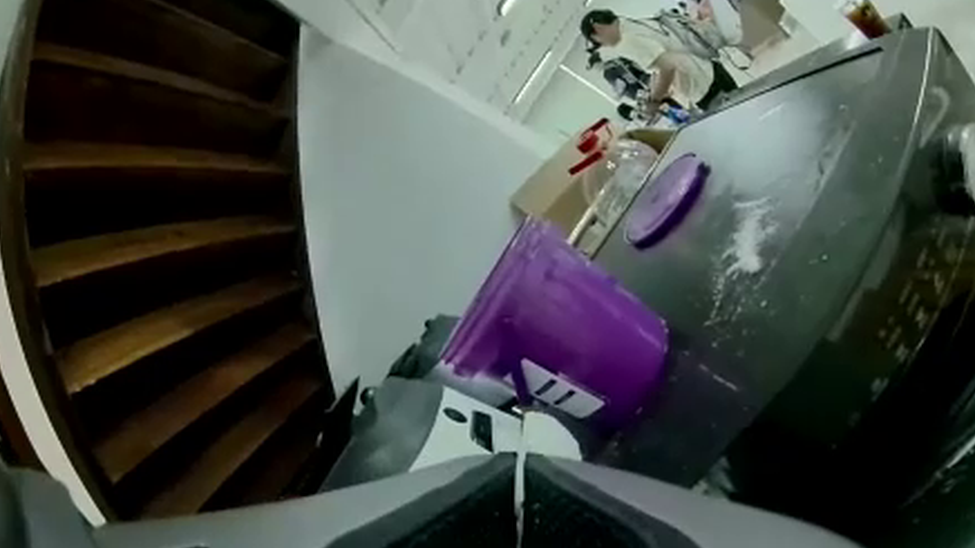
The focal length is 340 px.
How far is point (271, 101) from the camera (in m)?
1.28
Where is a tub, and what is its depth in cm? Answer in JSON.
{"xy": [555, 314], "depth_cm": 25.0}
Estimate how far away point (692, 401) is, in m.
0.22
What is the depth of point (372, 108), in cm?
139.9
